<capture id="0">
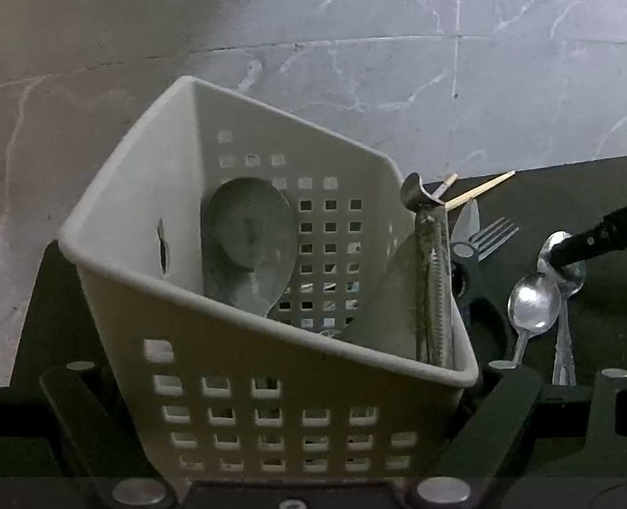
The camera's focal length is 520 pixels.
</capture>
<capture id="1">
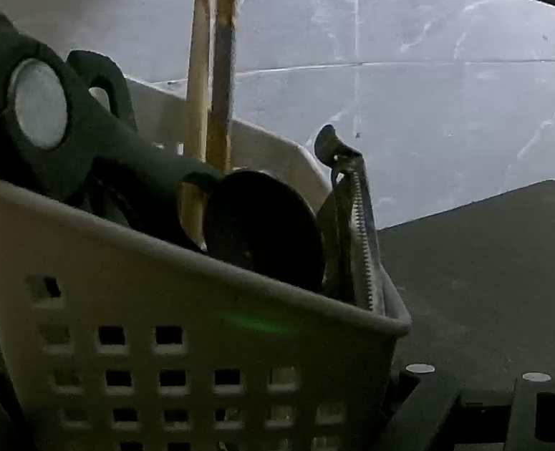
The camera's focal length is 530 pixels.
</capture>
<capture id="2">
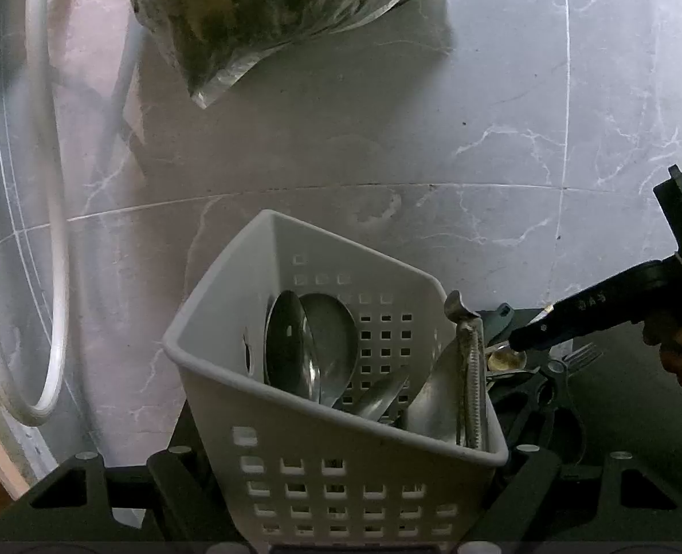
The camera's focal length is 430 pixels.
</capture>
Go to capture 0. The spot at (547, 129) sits 493 mm from the camera.
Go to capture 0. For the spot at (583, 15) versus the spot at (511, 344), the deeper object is the spot at (583, 15).
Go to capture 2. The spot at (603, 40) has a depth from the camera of 337 mm.
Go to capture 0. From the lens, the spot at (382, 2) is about 380 mm away.
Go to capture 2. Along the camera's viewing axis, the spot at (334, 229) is 414 mm out.
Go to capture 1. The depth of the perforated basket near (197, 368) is 91 mm.
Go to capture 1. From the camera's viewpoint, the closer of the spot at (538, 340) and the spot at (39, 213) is the spot at (39, 213).
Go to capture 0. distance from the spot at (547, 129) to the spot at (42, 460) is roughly 540 mm
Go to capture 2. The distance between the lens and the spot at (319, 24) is 243 mm.
